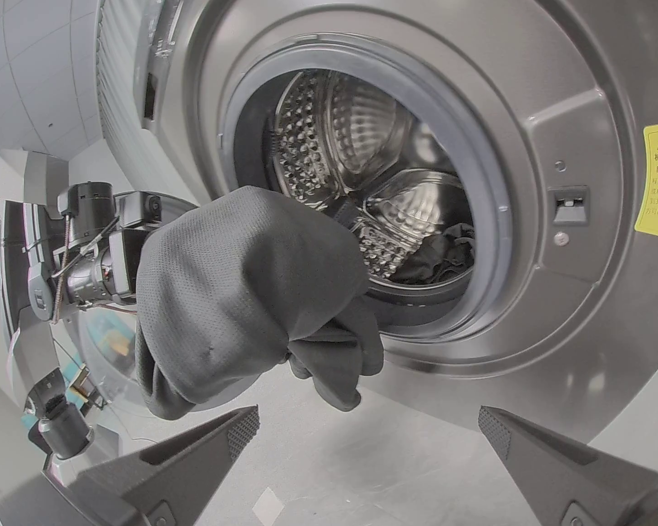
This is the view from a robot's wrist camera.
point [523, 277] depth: 126 mm
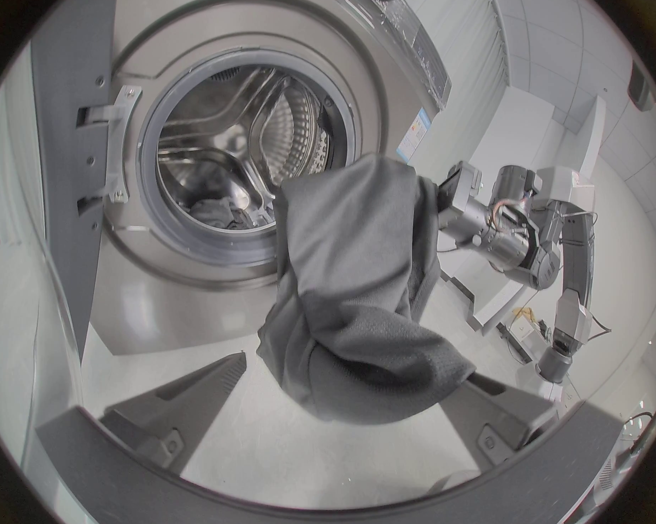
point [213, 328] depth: 384 mm
